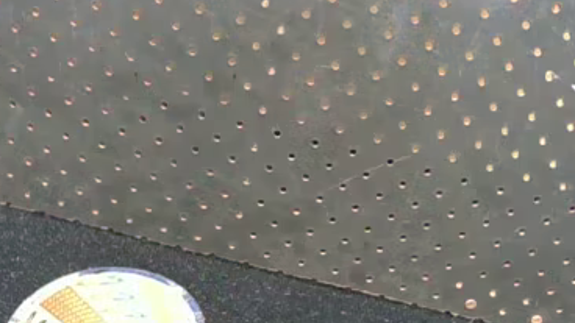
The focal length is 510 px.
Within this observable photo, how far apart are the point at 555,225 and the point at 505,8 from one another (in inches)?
5.95

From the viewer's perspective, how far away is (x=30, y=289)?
1.007 ft

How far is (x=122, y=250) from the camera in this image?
0.360 meters

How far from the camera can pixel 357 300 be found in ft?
1.210

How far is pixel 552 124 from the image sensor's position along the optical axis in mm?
328

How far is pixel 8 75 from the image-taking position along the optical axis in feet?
1.140

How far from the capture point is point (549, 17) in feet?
1.013

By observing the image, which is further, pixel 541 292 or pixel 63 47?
pixel 541 292

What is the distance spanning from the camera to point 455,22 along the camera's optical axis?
1.030ft

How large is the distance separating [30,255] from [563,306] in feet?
1.245

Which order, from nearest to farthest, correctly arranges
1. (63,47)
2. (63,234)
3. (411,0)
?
(411,0)
(63,47)
(63,234)

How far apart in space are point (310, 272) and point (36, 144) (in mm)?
216

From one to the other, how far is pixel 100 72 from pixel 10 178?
0.111m

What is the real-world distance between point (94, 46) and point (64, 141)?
0.234 feet

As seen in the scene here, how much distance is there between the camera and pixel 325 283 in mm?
377

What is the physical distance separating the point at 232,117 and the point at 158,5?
0.082 meters

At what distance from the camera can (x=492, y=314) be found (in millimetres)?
376

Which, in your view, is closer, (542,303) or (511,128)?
(511,128)

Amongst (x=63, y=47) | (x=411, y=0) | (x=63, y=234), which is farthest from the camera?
(x=63, y=234)

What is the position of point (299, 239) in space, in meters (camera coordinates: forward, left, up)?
(0.368, -0.008, -0.057)

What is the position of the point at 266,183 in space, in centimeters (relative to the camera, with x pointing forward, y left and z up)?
(35.7, 1.5, -1.6)

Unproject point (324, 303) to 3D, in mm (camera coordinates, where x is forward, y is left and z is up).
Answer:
(357, -26, -101)
